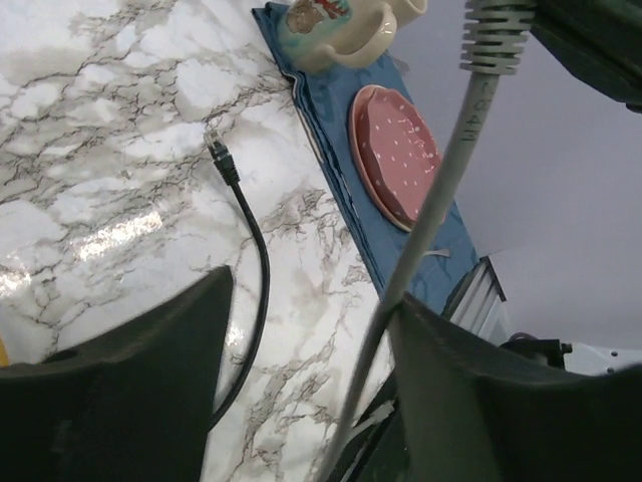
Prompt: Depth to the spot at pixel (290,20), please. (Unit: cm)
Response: About 40.4 cm from the camera.

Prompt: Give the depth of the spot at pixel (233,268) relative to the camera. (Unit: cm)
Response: Its depth is about 30.7 cm.

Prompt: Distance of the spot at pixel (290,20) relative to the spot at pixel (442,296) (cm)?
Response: 39.0 cm or so.

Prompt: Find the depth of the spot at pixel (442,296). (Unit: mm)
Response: 544 mm or so.

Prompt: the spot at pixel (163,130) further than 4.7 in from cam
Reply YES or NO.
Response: YES

